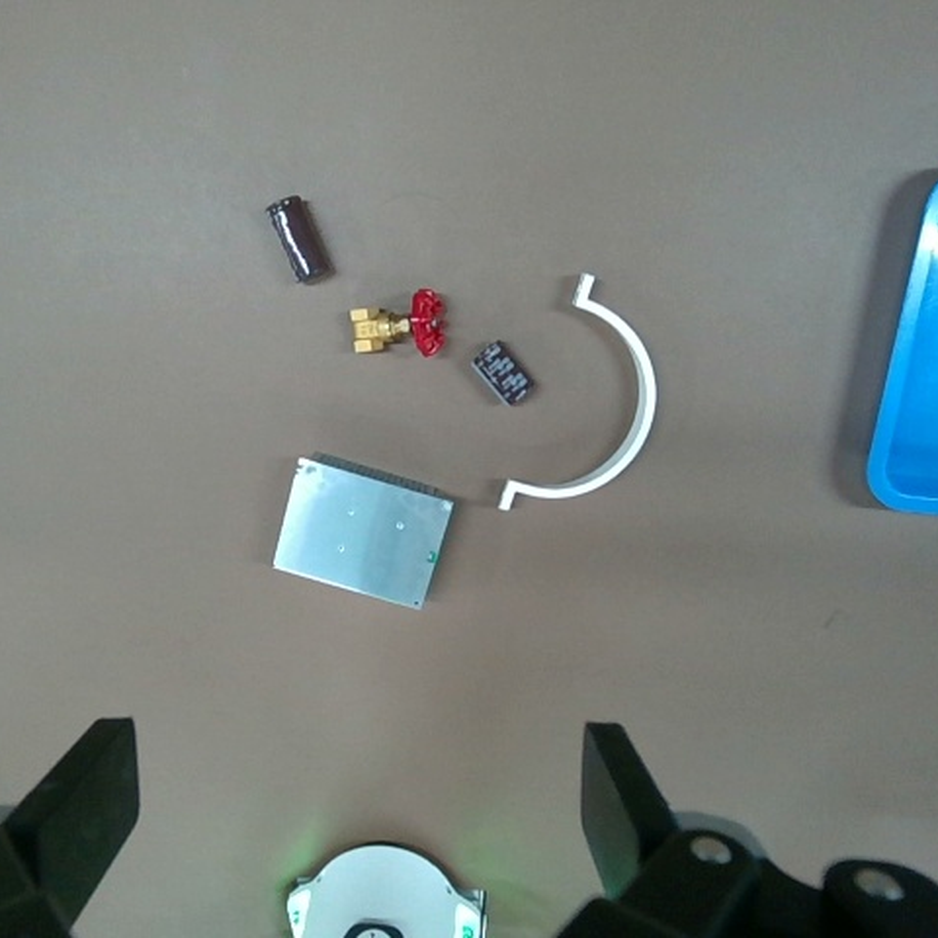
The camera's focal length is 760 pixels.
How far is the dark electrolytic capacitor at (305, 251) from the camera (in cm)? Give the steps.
Actual size ≈ 6.4 cm
Edge pixels: (283, 200), (318, 279)
Size in pixels = √((318 − 283)² + (279 − 200)²) = 86 px
Depth = focal length × actual size ÷ size in pixels = 760 × 6.4 ÷ 86 = 56.6 cm
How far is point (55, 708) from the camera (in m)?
0.723
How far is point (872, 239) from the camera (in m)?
0.580
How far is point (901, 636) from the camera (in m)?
0.650
